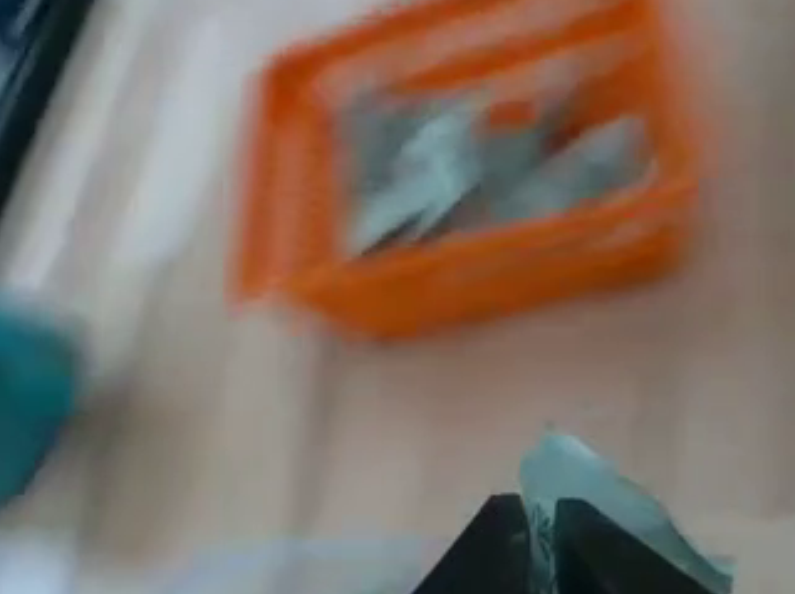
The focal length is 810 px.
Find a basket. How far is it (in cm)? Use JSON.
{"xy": [563, 16], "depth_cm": 28.7}
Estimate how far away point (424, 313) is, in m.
0.279
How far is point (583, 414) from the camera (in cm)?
26.1
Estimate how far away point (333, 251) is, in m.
0.304
